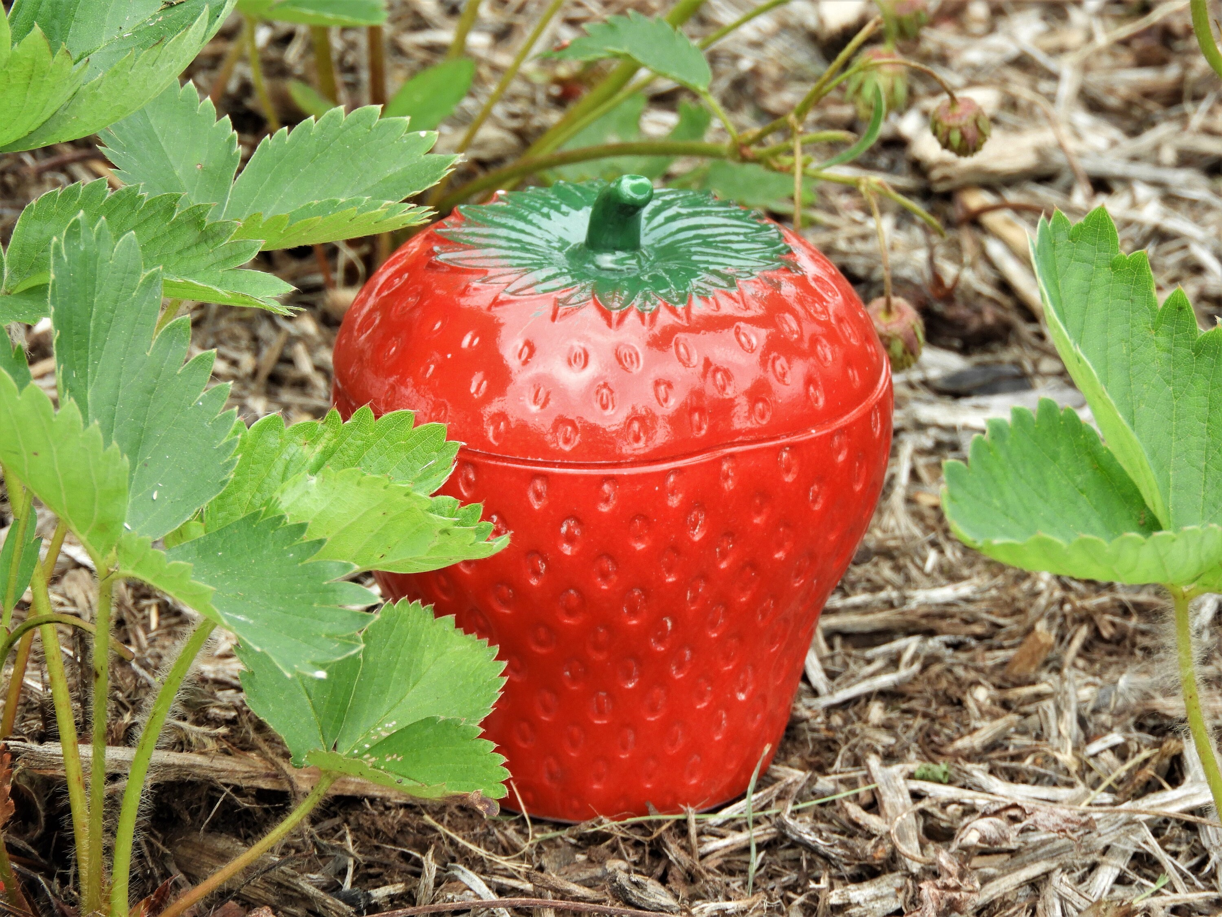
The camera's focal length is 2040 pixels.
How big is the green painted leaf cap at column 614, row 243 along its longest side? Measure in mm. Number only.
80
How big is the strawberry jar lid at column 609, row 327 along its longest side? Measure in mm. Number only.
114
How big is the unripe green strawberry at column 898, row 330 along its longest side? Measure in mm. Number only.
19
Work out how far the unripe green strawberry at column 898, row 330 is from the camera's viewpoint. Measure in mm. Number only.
518
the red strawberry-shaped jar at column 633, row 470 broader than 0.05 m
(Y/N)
Y
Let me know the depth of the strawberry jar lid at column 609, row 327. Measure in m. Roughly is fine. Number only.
0.43
